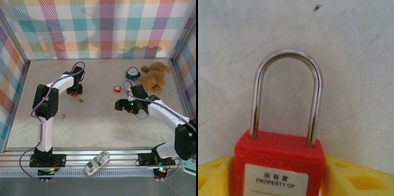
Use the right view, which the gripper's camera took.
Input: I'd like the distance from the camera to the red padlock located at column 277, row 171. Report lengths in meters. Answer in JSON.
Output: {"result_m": 0.074}
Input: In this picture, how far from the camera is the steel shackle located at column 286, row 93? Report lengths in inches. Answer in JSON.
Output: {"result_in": 3.5}
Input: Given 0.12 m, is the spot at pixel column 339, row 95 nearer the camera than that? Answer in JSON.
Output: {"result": true}
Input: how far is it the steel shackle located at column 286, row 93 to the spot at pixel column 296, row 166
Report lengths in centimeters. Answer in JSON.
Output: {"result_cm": 3.4}
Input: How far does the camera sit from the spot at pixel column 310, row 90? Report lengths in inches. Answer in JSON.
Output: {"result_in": 3.5}
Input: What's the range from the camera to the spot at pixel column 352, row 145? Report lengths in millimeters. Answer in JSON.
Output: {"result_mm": 93}
